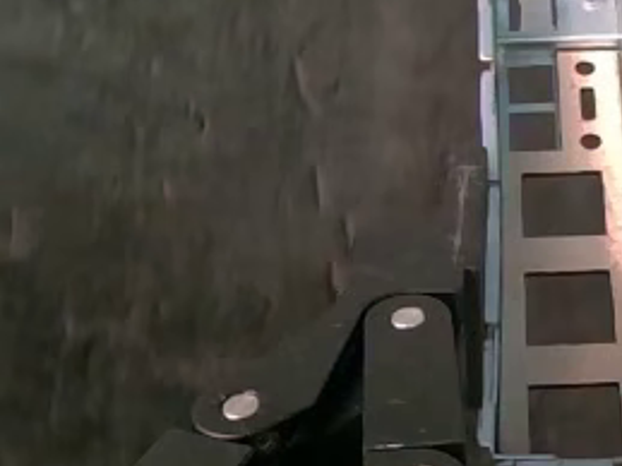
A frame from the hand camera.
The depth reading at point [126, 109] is 20.7 cm.
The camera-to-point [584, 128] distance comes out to 17.9 cm.
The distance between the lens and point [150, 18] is 21.9 cm.
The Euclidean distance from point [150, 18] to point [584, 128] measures 9.2 cm.
